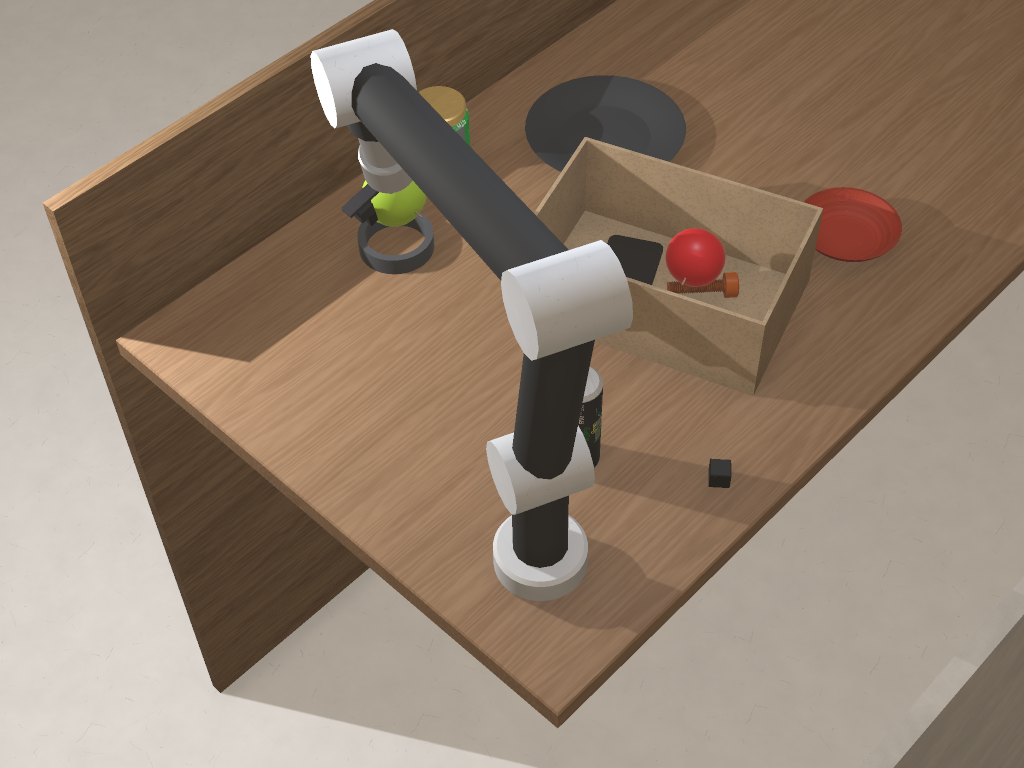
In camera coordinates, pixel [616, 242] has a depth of 185 centimetres.
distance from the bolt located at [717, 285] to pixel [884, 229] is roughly 24 centimetres
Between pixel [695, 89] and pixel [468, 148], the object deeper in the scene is pixel [695, 89].
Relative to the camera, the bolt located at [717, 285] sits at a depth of 179 centimetres.
